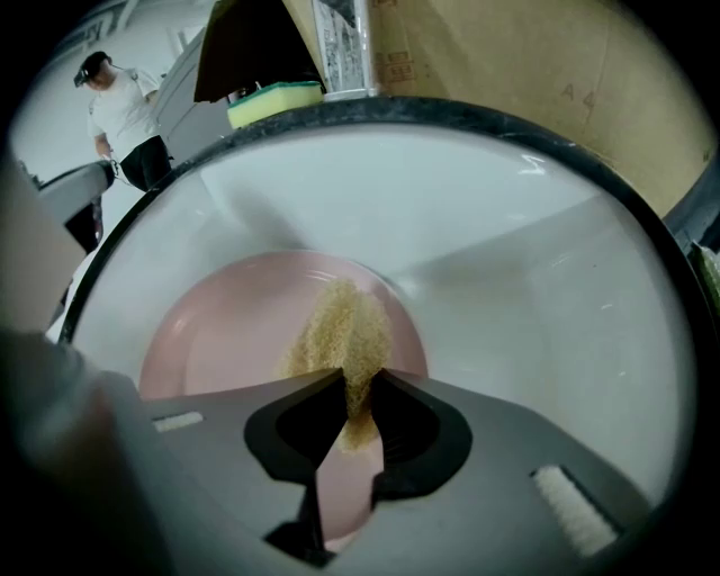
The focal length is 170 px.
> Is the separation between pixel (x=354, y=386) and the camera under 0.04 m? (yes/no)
No.
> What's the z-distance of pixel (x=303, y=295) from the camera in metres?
0.176 m from the camera.
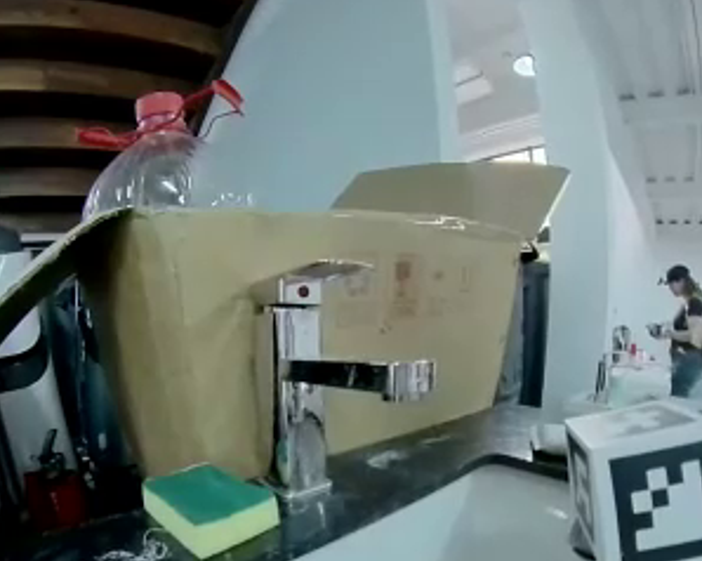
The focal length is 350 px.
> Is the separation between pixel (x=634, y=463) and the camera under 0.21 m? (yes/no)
Yes.
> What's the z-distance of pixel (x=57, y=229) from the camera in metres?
1.708 m from the camera.
